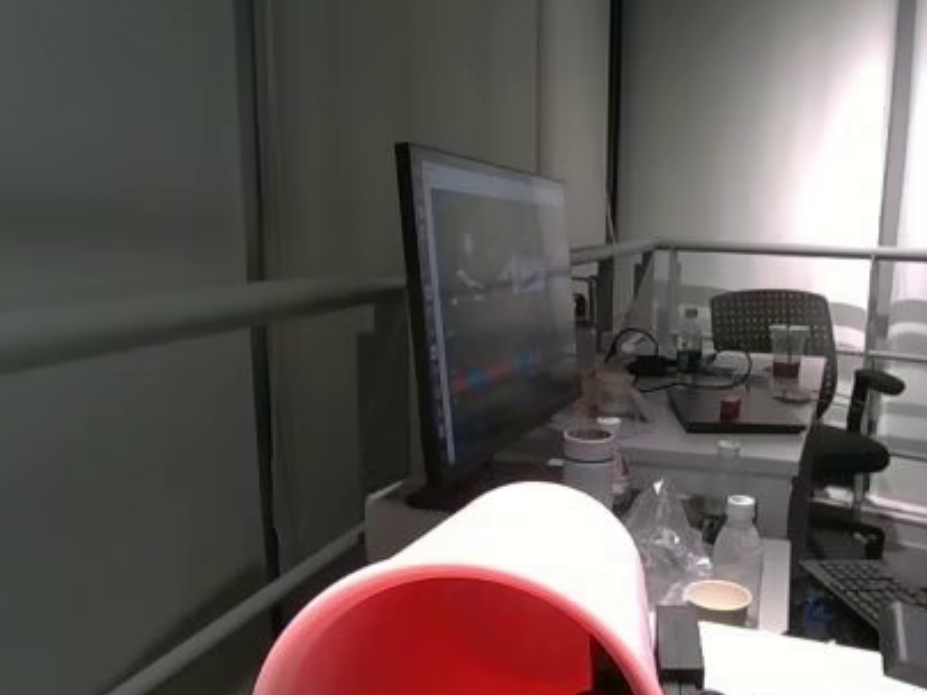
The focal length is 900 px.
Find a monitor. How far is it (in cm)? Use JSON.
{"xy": [489, 264], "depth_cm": 112.4}
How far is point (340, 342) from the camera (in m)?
1.375
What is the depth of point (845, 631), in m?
1.169
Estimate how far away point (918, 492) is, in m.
2.958
